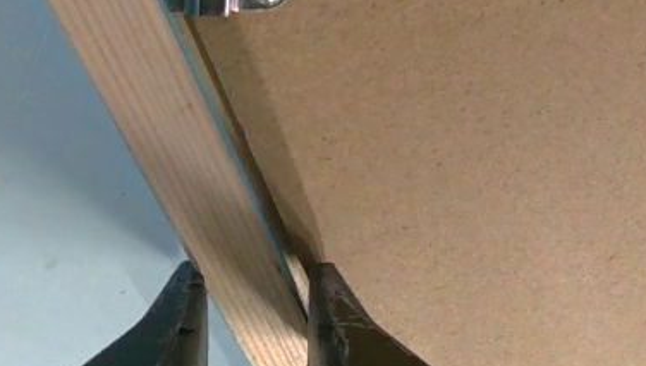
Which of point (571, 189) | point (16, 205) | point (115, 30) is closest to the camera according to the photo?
point (115, 30)

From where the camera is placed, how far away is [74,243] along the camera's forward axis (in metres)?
0.146

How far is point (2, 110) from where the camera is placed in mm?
128

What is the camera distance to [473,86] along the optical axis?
14.5cm

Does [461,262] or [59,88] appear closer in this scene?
[59,88]

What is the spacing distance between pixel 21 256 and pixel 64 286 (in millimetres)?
11

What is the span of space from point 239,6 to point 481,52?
0.156ft

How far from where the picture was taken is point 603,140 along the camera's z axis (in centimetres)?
15.8

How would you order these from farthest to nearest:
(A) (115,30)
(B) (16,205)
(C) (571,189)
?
(C) (571,189) > (B) (16,205) > (A) (115,30)

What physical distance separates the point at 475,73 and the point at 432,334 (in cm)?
6.4

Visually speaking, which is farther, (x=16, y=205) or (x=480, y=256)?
(x=480, y=256)

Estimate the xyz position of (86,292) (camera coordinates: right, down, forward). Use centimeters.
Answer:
(-5.0, 2.3, 15.3)

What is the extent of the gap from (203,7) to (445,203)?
6.6 centimetres

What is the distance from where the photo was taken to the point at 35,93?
128mm

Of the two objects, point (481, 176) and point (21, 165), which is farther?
point (481, 176)

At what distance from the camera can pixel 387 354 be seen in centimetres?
9.6

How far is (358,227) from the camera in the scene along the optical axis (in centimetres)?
15.6

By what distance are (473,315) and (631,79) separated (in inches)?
2.44

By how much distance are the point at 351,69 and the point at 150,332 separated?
2.46 inches

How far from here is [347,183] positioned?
150 mm

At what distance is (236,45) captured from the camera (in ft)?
0.431

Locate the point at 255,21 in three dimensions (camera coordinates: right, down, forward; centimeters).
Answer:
(-1.2, -2.8, 13.0)

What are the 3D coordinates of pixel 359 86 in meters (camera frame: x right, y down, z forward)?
(0.007, -0.018, 0.140)
